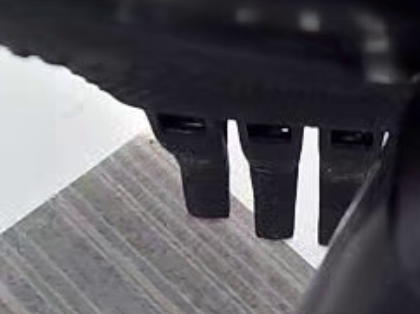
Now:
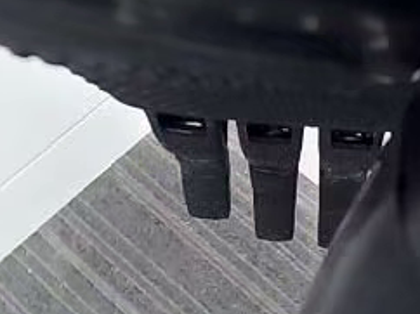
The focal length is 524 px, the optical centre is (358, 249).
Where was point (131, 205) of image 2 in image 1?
[70, 238]
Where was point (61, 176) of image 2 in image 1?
out of view
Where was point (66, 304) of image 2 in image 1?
out of view
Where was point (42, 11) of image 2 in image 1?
on the gripper
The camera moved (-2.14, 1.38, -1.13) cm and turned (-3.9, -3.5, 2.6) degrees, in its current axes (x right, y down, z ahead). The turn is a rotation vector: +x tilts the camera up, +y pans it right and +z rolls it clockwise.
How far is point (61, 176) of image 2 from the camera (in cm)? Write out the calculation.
Match in image 1: out of view, so can't triangulate
Estimated depth ≈ 67.2 cm
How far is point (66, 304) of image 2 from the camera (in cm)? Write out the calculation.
Match in image 1: out of view, so can't triangulate
Estimated depth ≈ 63.8 cm
